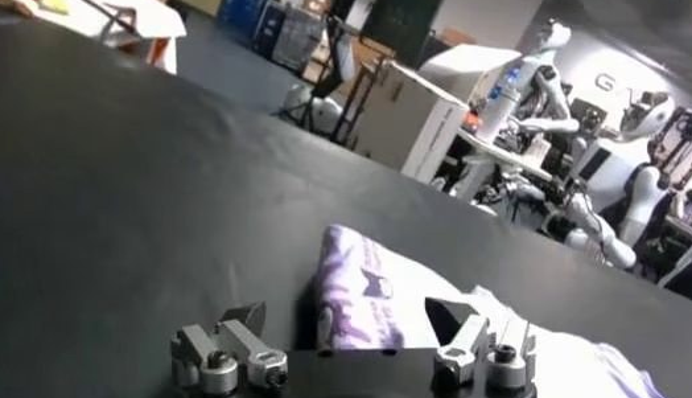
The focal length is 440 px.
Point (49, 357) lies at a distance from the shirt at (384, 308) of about sixteen centimetres.
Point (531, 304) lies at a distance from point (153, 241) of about thirty-seven centimetres.
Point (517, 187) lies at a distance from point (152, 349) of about two hundred forty centimetres.
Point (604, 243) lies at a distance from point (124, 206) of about two hundred one centimetres.
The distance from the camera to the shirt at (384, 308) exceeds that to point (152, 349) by five centimetres.
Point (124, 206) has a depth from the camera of twenty-seven centimetres.
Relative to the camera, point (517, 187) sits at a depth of two hundred thirty-seven centimetres.
